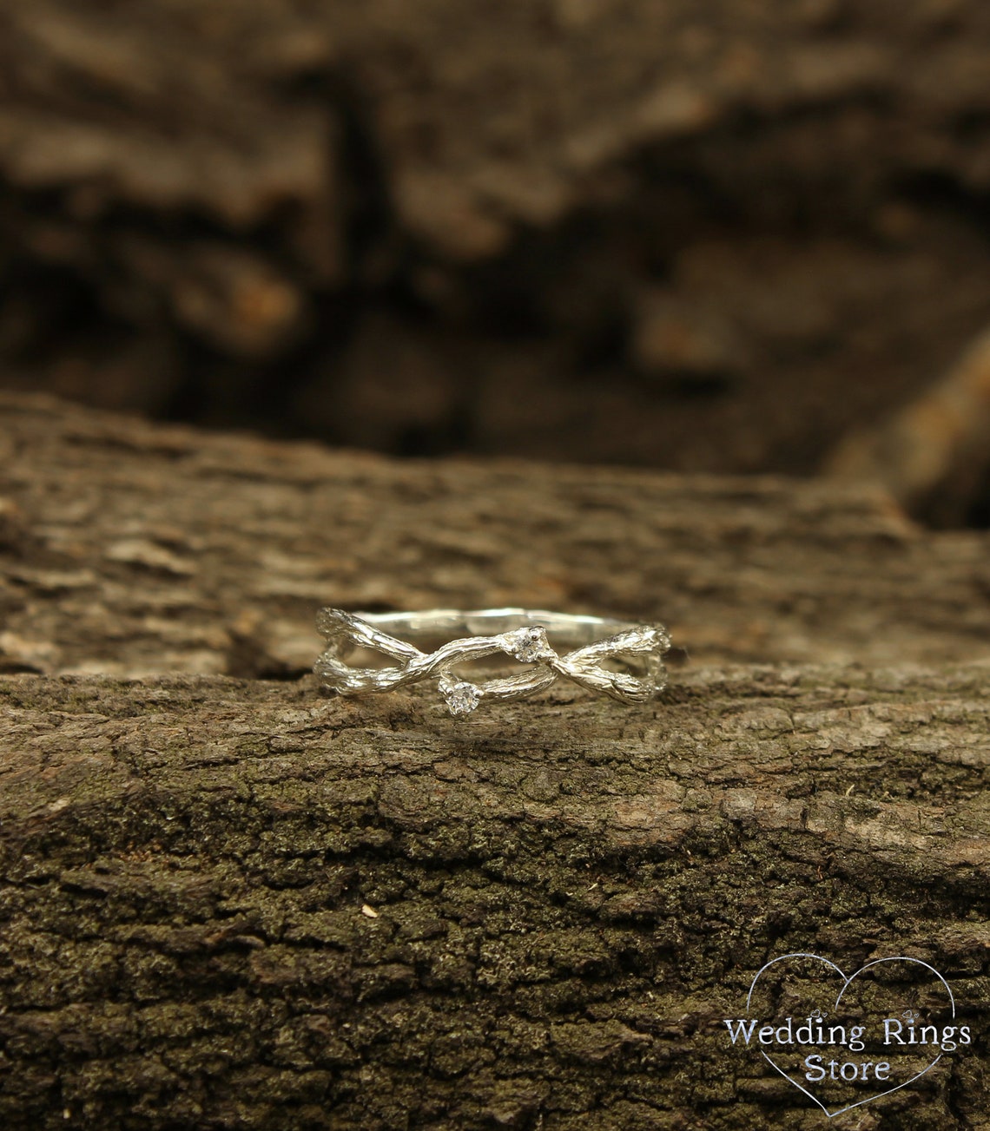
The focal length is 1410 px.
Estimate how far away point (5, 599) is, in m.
0.09
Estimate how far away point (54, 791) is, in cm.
7.0
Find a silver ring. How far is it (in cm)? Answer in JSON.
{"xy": [486, 642], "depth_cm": 8.0}
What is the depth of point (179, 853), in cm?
6.9
